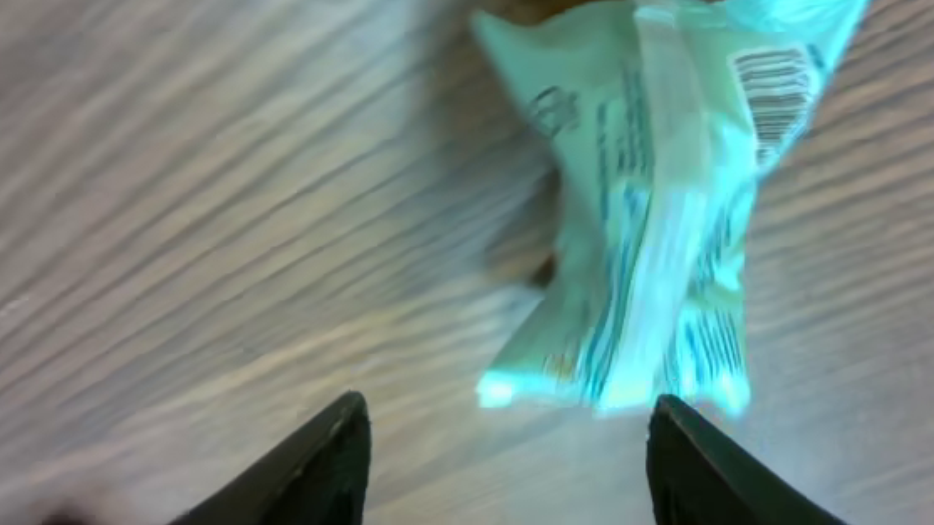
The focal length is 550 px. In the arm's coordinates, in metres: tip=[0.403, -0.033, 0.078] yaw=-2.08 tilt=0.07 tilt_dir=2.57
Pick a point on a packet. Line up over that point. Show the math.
Packet: at (666, 83)
Spot straight below the gripper: (509, 212)
Error right in the picture ≈ 0.032 m
Error up in the picture ≈ 0.050 m
Picture right, in the arm's axes = (cos(yaw), sin(yaw)) = (cos(-2.08), sin(-2.08)) = (-0.487, -0.873)
Picture up, in the arm's axes = (-sin(yaw), cos(yaw)) = (0.873, -0.487)
Move = error right × picture right + error up × picture up = 0.032 × (-0.487, -0.873) + 0.050 × (0.873, -0.487) = (0.028, -0.052) m
Goal = tip + move = (0.403, -0.033) + (0.028, -0.052) = (0.431, -0.085) m
Distance to move = √(0.028² + (-0.052)²) = 0.059 m
Lined up before moving (within 0.02 m)? 0.059 ≥ 0.02, so no
